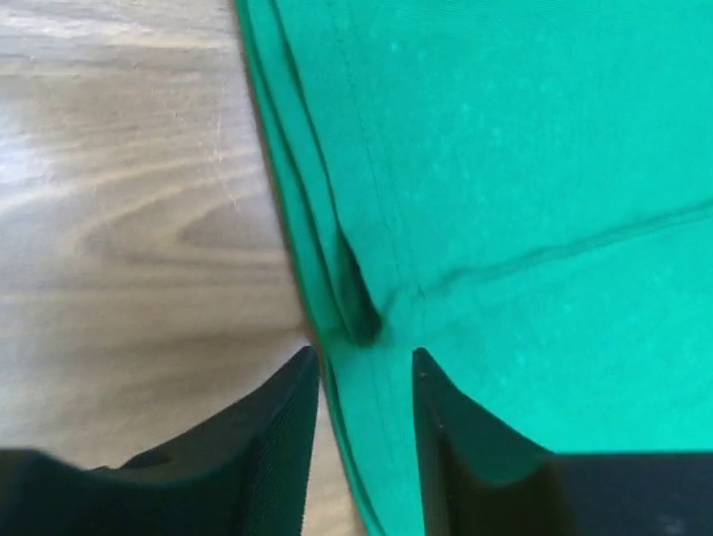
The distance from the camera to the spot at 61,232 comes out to 138mm.
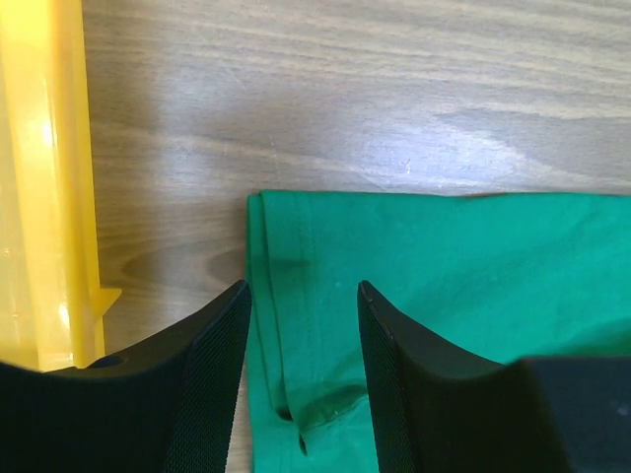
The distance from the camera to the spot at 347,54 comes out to 168mm.
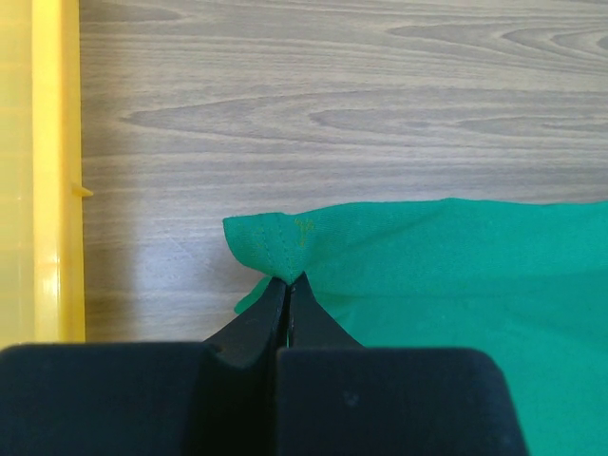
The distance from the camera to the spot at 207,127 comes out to 245mm.
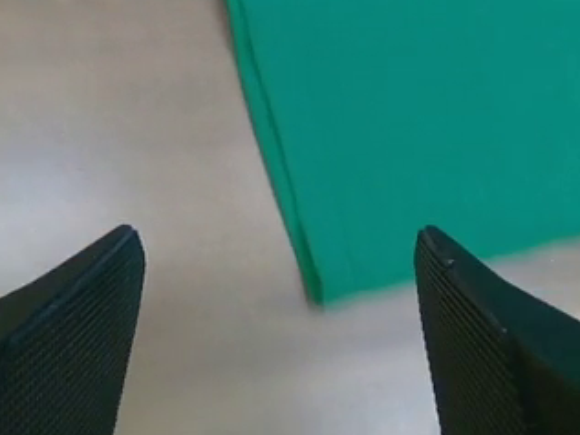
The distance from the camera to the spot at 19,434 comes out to 91mm.
